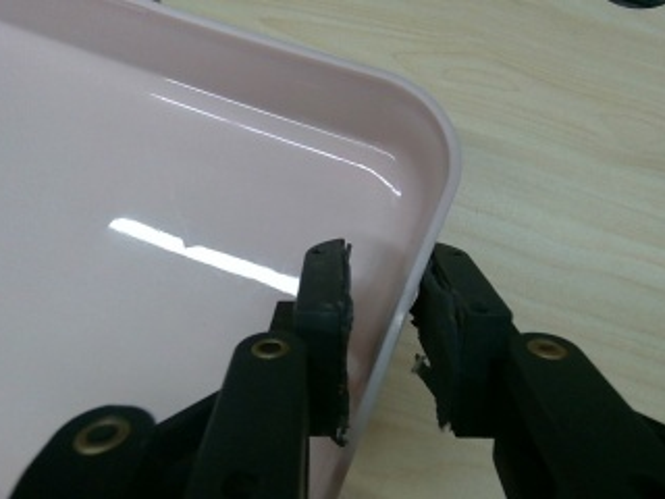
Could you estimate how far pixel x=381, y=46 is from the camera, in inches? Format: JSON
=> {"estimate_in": 9}
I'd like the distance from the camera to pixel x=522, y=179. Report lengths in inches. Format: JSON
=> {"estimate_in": 8}
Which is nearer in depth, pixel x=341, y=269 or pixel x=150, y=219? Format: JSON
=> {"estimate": "pixel x=341, y=269"}
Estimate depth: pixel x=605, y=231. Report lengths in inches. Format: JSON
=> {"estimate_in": 8}
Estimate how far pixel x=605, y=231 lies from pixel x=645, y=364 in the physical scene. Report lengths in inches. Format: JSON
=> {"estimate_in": 2}
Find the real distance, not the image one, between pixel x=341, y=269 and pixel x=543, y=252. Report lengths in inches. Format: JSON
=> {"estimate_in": 5}
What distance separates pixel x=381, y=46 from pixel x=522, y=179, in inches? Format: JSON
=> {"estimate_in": 4}
